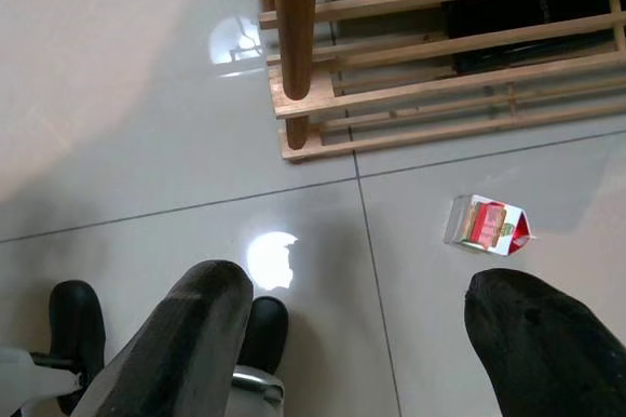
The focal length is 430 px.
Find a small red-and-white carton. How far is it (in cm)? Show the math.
Pixel: (486, 225)
Endpoints: (450, 215), (531, 236)
Size in pixels = sqrt((531 - 450)^2 + (236 - 215)^2) = 84 px
True size ≈ 11.2 cm
Depth = focal length * true size / size in pixels = 430 * 11.2 / 84 = 57.3 cm
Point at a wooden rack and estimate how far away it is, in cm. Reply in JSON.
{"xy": [317, 102], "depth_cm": 37.5}
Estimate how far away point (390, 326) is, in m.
0.647
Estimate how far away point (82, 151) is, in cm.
63.3
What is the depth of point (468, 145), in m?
0.642
